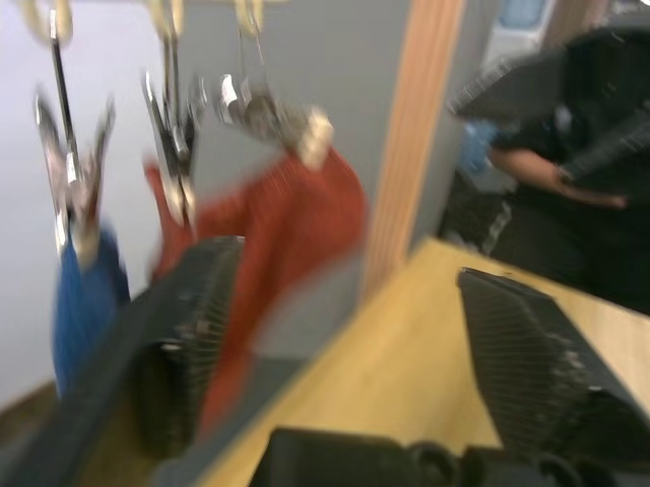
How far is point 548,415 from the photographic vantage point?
0.206 ft

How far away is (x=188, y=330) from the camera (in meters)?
0.061

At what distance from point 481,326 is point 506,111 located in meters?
0.105

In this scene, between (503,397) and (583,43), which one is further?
(583,43)

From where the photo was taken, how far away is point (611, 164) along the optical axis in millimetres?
128

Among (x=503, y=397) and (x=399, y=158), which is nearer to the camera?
(x=503, y=397)

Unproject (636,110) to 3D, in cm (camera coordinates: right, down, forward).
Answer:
(11.0, -4.5, 13.6)

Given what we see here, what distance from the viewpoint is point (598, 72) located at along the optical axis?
0.493 feet

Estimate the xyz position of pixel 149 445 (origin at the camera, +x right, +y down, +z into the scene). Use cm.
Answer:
(-2.7, 3.3, 6.3)

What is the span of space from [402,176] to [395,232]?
8.7cm

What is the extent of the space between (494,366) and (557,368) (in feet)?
0.060

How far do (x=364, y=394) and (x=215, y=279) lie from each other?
1.191 ft

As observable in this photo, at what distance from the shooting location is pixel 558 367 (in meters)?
0.063

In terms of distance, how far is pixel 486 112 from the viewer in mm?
154

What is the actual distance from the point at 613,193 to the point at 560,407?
0.108 meters

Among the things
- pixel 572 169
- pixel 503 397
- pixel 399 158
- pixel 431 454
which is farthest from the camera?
pixel 399 158

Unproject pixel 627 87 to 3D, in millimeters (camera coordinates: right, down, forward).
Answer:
(111, -55, 141)

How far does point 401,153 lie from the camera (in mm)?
490

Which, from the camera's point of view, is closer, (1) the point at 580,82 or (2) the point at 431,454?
(2) the point at 431,454

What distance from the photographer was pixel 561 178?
0.447ft

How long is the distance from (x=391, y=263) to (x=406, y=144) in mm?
185

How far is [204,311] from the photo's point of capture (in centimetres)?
6.7

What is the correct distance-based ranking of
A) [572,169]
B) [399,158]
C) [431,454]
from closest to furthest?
[431,454] → [572,169] → [399,158]
